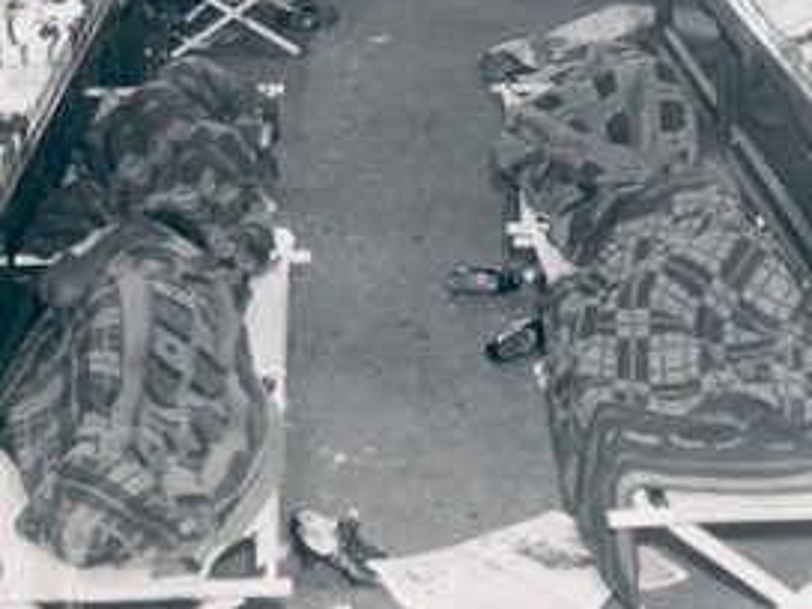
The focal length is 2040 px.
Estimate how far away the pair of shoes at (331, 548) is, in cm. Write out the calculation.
Endpoints: (293, 513), (380, 559)
Physical span: about 23.2 cm
Span in the image = sqrt((380 - 293)^2 + (559 - 513)^2) = 98 px
Depth = focal length * physical span / span in the image = 2040 * 23.2 / 98 = 482.9 cm
